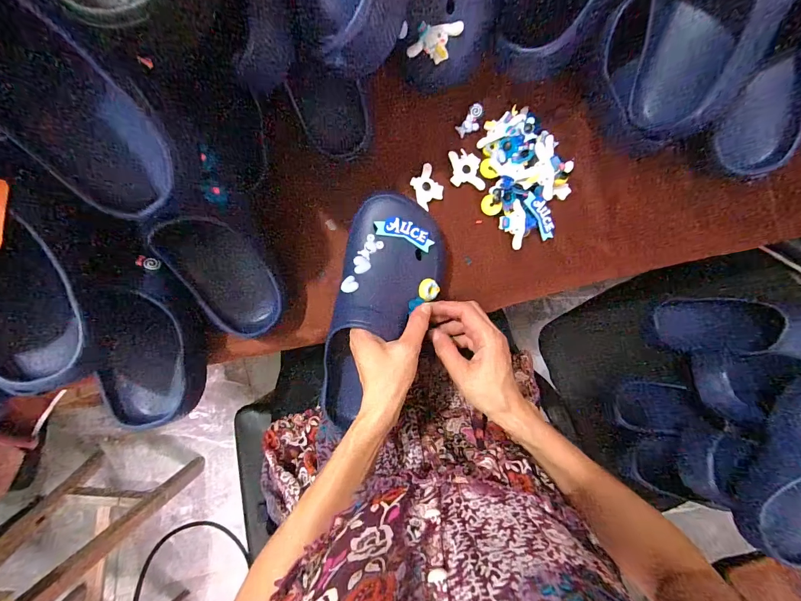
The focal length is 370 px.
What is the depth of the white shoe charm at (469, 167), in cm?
45.6
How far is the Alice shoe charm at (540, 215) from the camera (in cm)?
44.8
